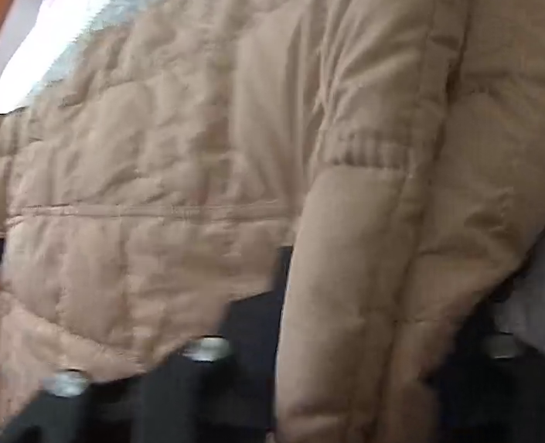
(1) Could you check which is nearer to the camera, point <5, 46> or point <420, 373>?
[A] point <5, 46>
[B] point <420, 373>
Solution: [B] point <420, 373>
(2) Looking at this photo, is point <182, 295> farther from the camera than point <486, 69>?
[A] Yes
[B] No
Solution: [A] Yes
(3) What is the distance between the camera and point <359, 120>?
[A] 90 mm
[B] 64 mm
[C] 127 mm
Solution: [A] 90 mm
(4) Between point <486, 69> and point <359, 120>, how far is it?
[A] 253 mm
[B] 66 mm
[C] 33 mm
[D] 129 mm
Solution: [C] 33 mm
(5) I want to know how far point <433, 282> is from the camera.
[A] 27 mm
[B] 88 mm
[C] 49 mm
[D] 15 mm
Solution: [B] 88 mm
